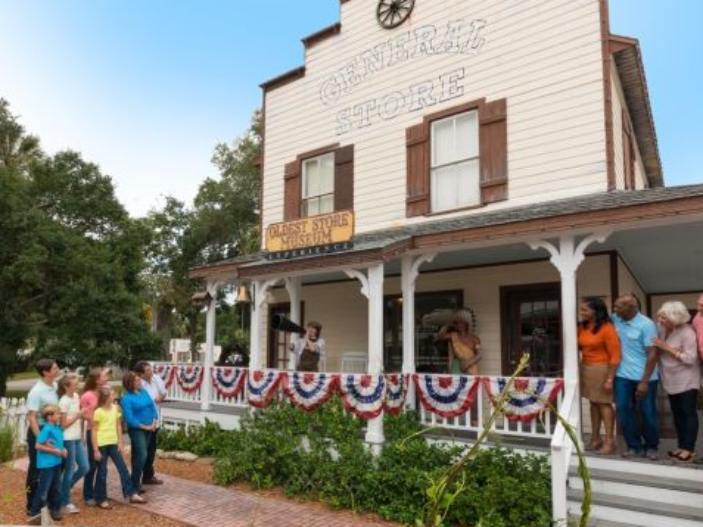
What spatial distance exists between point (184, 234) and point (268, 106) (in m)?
17.1

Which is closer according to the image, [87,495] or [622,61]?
[87,495]

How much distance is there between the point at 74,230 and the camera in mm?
20832

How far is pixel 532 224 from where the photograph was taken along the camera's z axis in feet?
25.8

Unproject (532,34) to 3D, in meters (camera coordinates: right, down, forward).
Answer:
(3.21, -4.13, 10.78)

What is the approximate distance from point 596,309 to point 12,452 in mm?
10242

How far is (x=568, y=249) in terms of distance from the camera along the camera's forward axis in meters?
7.84

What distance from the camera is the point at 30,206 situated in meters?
19.4

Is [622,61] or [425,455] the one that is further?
[622,61]

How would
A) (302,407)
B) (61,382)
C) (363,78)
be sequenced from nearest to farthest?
1. (61,382)
2. (302,407)
3. (363,78)

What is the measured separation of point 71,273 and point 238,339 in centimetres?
1554

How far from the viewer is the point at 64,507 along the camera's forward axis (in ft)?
21.1

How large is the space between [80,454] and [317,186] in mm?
8269

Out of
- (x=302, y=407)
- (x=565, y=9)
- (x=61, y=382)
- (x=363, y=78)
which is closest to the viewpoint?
(x=61, y=382)

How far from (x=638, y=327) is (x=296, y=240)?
19.2 ft

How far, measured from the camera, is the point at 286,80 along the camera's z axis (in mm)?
13985

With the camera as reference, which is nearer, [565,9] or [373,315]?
[373,315]

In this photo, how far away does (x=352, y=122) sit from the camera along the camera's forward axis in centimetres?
1281

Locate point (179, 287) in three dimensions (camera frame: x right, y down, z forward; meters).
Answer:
(-10.56, 1.52, 32.16)

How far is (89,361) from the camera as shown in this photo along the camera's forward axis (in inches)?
691

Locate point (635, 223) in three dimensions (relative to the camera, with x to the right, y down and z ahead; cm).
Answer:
(350, -47, 737)

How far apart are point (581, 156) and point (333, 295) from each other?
577 centimetres

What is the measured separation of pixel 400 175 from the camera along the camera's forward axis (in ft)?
39.2
